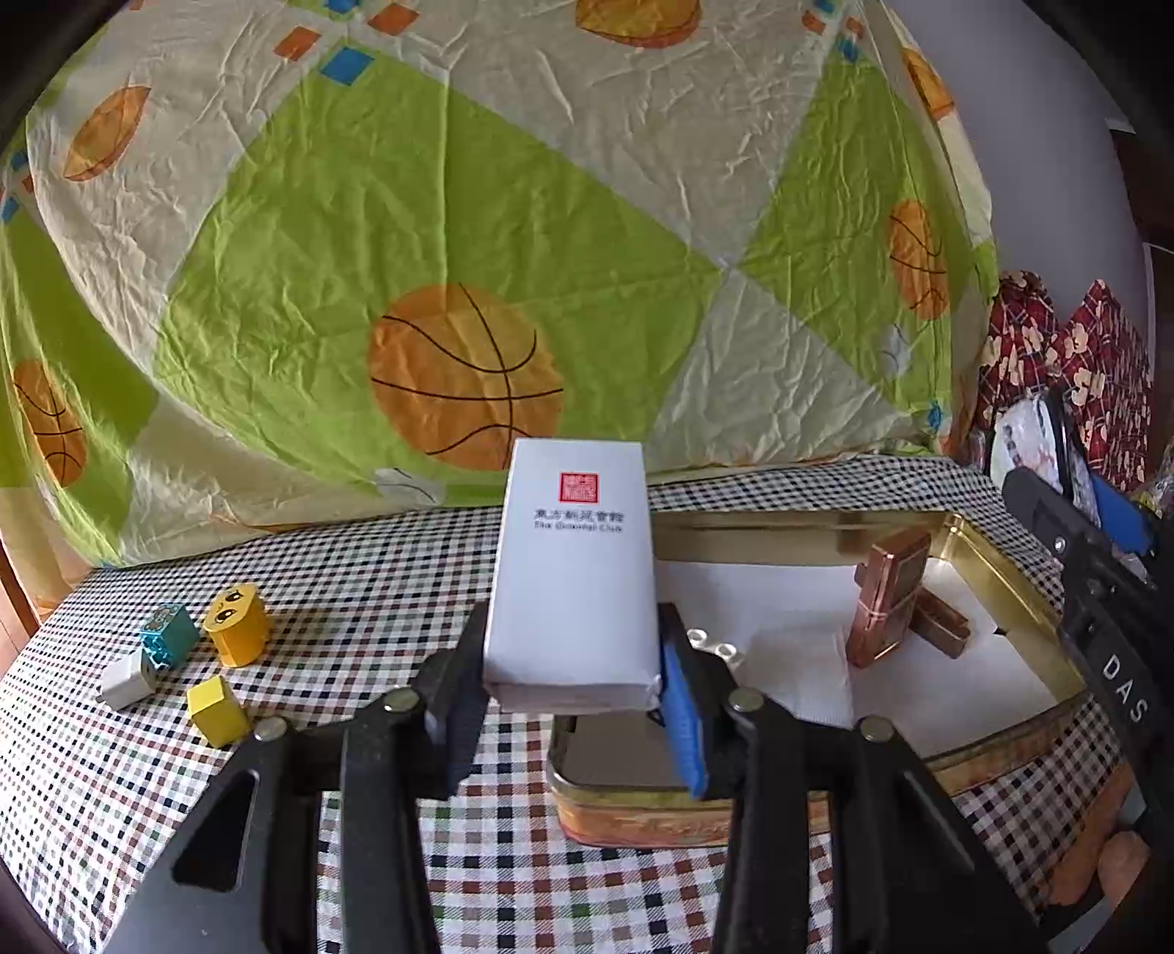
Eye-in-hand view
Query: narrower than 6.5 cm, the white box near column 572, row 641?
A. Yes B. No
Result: A
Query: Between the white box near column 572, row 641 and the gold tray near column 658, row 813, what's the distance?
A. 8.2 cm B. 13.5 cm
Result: A
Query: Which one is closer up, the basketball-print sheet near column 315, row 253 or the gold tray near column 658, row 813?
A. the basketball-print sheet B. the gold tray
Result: B
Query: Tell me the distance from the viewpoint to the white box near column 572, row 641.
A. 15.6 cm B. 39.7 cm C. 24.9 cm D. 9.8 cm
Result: D
